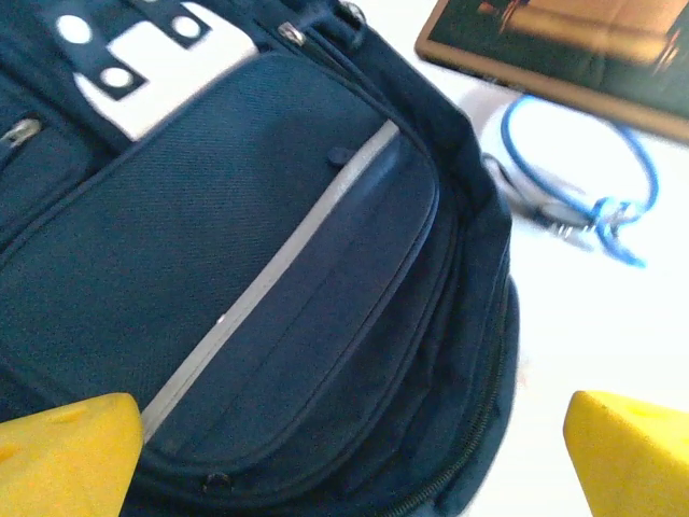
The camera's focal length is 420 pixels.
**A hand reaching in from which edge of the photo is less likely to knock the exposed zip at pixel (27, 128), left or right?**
right

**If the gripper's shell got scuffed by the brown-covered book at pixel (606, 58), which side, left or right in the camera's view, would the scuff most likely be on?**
right

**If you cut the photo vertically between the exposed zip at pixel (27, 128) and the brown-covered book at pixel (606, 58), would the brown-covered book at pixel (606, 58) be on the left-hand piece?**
no

